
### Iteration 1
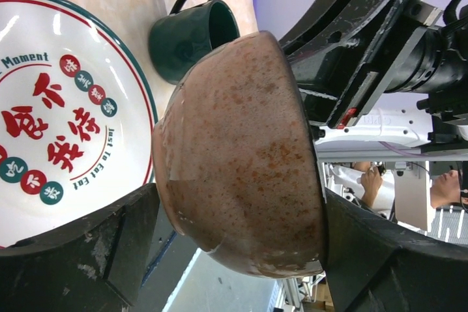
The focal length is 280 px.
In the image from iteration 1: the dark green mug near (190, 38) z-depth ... 0.300 metres.

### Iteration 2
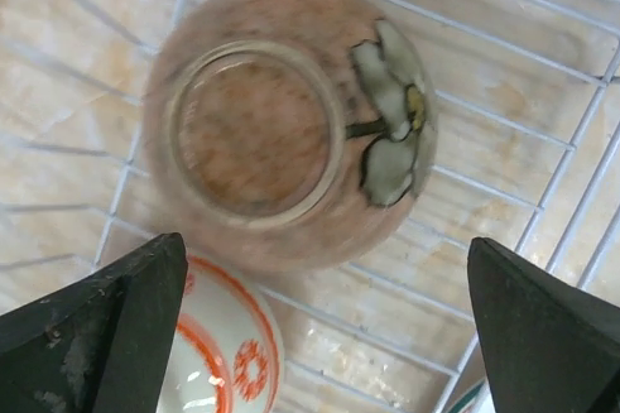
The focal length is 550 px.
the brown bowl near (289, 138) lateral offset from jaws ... 0.011 metres left.

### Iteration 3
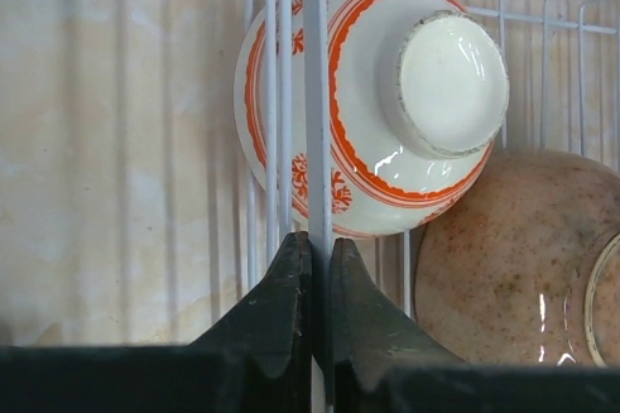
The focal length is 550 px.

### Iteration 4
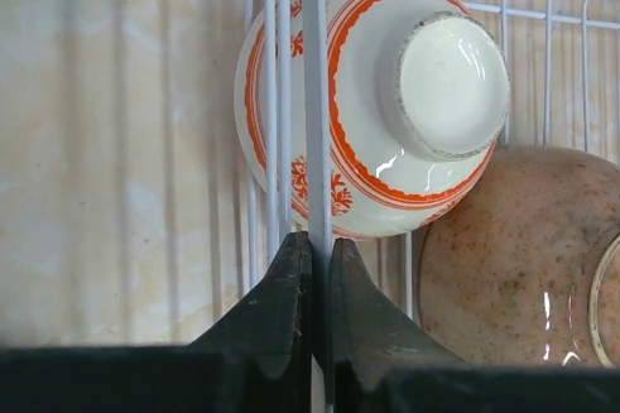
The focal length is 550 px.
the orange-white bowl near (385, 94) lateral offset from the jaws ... 0.020 metres right.

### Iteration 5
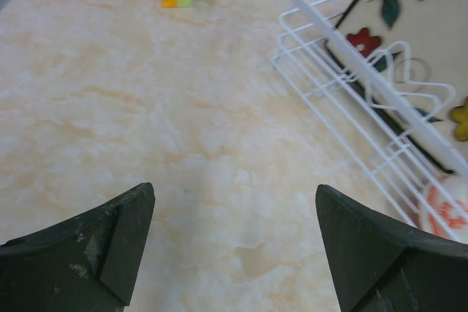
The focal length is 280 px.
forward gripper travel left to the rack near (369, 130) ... 0.168 metres.
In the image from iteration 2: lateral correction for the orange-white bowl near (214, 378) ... Left.
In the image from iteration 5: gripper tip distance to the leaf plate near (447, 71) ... 0.274 metres.
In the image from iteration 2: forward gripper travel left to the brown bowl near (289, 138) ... 0.052 metres.
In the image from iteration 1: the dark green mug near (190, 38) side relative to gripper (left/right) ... Left.
